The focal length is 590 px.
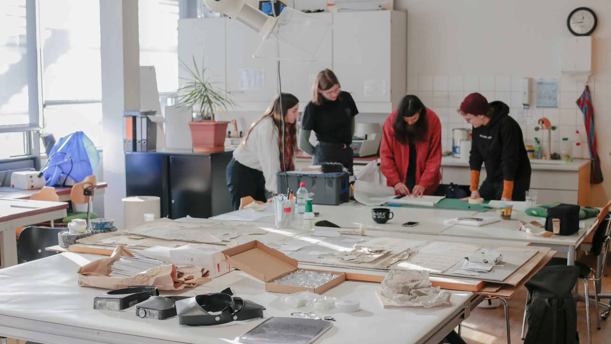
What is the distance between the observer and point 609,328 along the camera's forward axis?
368 cm

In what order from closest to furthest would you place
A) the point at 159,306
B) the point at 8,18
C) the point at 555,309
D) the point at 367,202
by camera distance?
the point at 159,306, the point at 555,309, the point at 367,202, the point at 8,18

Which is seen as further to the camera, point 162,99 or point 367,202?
point 162,99

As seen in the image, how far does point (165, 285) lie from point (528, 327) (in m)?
1.87

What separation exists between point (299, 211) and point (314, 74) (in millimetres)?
3155

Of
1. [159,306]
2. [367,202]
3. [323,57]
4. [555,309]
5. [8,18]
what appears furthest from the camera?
[323,57]

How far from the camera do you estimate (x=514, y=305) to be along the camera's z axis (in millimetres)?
4164

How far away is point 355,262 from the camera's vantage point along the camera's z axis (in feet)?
7.35

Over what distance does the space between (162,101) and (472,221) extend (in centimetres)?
470

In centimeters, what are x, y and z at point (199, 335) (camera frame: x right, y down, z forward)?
(-28, 43, 155)

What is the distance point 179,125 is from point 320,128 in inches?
72.5

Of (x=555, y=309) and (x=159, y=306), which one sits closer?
(x=159, y=306)

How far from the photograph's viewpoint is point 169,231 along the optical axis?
2.76 metres

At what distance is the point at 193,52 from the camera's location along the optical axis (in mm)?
6727

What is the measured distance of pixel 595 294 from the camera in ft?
12.2

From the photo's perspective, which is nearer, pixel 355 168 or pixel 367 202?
pixel 367 202

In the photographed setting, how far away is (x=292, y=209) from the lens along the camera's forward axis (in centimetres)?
310

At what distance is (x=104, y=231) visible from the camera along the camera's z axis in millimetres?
2811

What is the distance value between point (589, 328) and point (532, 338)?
2.14 ft

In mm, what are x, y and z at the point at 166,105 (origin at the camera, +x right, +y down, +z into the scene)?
(-1591, -761, 6797)

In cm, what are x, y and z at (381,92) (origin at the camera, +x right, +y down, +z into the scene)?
(76, -81, 599)

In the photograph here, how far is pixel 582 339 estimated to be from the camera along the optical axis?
350cm

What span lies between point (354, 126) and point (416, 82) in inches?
41.6
